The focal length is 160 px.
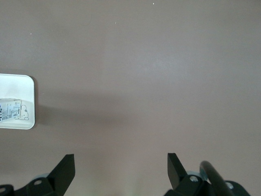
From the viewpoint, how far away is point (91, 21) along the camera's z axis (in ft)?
1.951

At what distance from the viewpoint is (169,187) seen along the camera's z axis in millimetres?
686

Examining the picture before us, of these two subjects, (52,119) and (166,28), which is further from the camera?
(52,119)

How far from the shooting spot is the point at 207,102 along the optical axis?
632 millimetres

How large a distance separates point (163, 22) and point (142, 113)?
361mm

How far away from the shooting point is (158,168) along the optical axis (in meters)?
0.674

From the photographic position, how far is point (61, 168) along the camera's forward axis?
12.1 centimetres

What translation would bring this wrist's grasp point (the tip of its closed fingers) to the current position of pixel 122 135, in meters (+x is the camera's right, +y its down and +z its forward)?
(-0.028, 0.094, 0.491)

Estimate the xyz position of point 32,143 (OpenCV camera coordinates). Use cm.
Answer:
(-42.1, 19.0, 66.4)

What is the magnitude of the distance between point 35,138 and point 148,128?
47.6cm

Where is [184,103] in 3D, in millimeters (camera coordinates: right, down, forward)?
(211, 20, 634)

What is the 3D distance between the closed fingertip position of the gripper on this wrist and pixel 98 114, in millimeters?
496

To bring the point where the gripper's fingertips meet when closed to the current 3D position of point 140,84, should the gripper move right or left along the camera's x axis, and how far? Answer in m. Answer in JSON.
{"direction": "right", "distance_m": 0.045}

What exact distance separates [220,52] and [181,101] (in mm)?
241

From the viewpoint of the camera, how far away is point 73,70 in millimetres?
620

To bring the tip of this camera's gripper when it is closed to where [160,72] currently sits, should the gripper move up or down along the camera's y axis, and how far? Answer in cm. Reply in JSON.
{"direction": "up", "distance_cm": 16.4}

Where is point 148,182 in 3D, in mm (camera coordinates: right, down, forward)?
(73, 362, 683)

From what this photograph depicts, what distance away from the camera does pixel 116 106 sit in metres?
0.638

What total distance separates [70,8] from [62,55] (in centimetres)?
17.8

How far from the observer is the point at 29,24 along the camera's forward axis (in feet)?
1.963

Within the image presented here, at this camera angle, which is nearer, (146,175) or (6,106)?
(6,106)

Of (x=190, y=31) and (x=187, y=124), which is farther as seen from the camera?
(x=187, y=124)

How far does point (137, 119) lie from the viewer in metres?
0.644

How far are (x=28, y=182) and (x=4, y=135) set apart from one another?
0.227 metres

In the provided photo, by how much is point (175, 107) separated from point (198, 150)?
215 millimetres
